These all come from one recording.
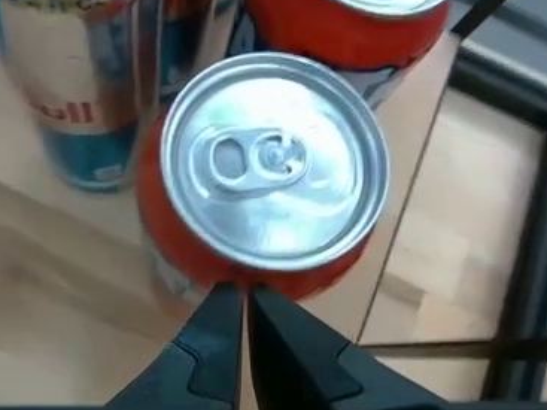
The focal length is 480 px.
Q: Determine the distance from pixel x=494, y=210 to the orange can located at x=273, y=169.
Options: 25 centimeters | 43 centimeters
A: 25 centimeters
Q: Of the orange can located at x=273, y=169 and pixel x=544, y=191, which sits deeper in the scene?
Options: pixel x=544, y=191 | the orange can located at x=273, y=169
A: pixel x=544, y=191
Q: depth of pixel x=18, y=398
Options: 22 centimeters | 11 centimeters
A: 22 centimeters
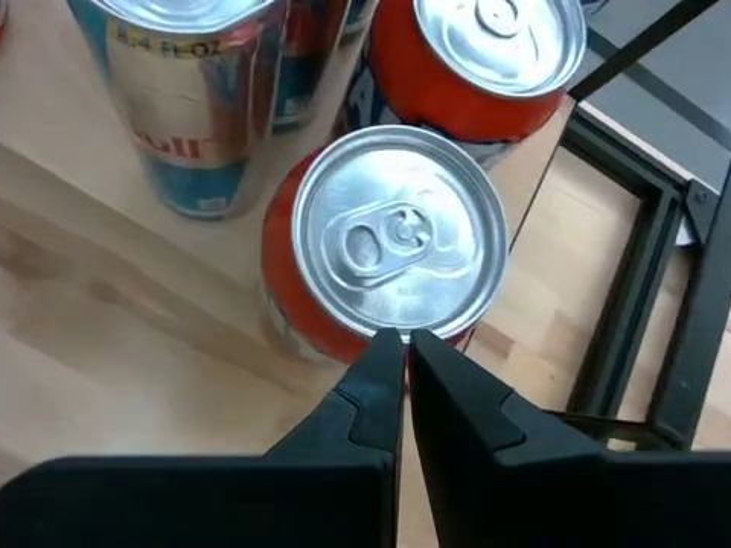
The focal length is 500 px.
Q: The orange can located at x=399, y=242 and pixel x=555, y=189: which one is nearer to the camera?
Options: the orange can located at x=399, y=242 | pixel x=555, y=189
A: the orange can located at x=399, y=242
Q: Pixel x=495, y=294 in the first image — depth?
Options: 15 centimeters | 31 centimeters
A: 31 centimeters
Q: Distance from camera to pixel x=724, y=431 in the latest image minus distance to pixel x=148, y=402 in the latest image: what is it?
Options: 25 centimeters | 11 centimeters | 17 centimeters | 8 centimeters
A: 8 centimeters
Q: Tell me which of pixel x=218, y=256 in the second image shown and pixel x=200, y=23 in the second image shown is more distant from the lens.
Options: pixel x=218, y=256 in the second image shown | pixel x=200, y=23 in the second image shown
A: pixel x=218, y=256 in the second image shown
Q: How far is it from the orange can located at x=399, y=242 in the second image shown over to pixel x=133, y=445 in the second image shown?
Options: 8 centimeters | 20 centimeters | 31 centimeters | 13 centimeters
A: 20 centimeters
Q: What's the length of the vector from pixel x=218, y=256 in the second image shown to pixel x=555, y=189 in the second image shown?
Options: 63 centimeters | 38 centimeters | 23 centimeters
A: 23 centimeters
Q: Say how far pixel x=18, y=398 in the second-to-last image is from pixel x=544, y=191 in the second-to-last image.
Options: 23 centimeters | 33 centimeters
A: 33 centimeters
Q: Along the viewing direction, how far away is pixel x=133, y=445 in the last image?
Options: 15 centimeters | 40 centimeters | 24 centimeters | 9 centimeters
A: 24 centimeters
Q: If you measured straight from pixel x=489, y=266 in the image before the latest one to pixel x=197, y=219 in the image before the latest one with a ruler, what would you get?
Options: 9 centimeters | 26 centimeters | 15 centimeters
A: 26 centimeters
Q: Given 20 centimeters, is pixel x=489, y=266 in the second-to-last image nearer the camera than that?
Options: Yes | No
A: No
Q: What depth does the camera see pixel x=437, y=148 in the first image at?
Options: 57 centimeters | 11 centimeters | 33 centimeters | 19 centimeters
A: 33 centimeters
